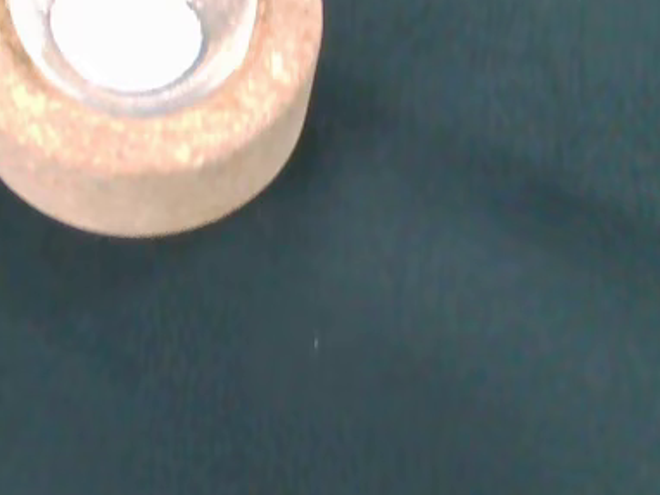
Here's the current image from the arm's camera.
In this image, point x=418, y=190 is behind point x=180, y=0 by roughly 38 millimeters.
The little white powder near x=130, y=30 is at a depth of 206 millimeters.
The range from the camera to point x=137, y=11 is 204 millimeters.
Between the little white powder near x=130, y=30 and point x=318, y=337, the distance is 75 millimeters.
From the lens, point x=318, y=337 is about 227 millimeters away.
From where the picture was taken, point x=57, y=93 is about 207 millimeters away.
